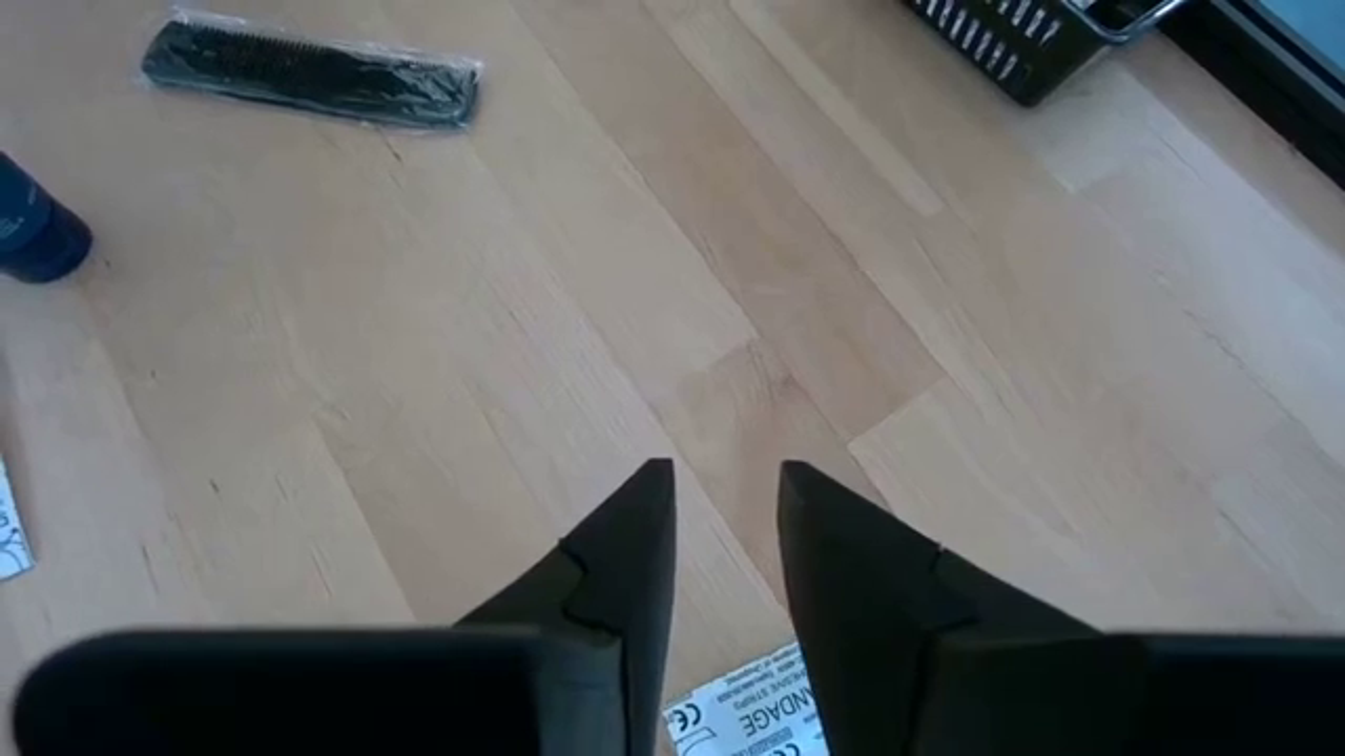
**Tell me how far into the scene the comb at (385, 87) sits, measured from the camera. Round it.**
26 centimeters

